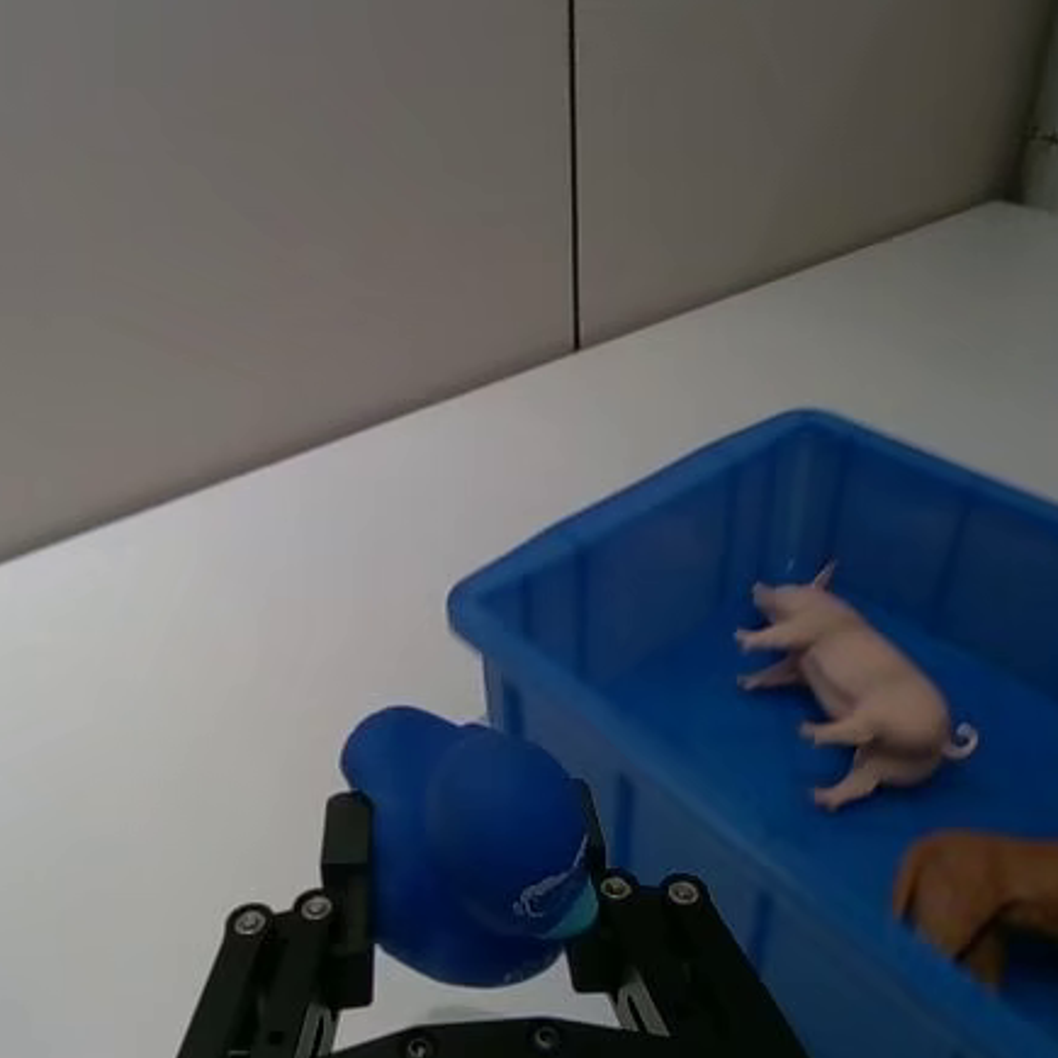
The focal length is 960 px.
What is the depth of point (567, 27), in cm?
50.5
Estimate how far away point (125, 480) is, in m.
0.469
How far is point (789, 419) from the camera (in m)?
0.356
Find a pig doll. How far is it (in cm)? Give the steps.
Location: (852, 689)
Edges: (777, 586), (904, 787)
Apparent span = sqrt((904 - 777)**2 + (787 - 586)**2) = 238 px
Real span ~ 8.0 cm
Distance = focal length * real span / apparent span = 960 * 8.0 / 238 = 32.3 cm
